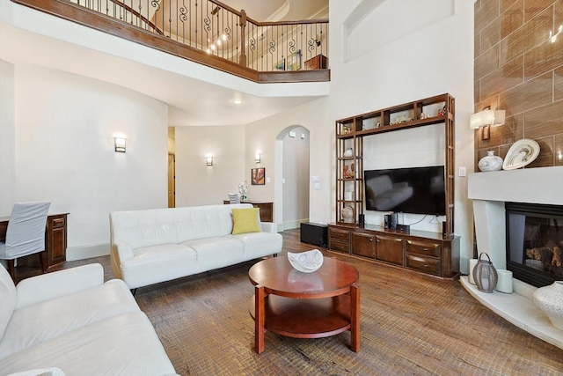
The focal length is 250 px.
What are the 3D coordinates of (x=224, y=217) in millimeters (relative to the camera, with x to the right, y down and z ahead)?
(-861, 440, 3805)

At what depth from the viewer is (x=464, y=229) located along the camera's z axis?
337cm

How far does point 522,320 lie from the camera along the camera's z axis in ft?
6.57

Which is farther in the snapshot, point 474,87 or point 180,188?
point 180,188

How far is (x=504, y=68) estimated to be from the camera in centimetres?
280

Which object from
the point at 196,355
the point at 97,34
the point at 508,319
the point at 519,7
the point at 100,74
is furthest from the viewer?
the point at 100,74

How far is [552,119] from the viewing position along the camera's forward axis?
2305mm

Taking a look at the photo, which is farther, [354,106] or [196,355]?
[354,106]

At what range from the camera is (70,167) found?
4.01 m

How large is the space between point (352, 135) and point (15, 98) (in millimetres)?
5133

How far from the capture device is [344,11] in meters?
4.68

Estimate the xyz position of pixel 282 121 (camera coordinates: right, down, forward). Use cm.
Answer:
(3, -161, 604)

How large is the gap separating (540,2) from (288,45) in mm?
5485

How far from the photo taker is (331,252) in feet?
14.3

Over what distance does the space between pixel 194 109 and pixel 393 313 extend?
5338 mm

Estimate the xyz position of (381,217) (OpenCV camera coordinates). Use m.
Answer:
(1.70, 0.51, 4.28)

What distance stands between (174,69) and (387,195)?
381 cm

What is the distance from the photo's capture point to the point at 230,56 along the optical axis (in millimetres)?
8711

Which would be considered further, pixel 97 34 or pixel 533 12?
pixel 97 34

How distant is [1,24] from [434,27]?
208 inches

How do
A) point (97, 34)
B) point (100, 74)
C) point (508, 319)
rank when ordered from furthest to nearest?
point (100, 74), point (97, 34), point (508, 319)

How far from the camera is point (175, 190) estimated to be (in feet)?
24.4

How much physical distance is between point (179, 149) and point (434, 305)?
707 centimetres
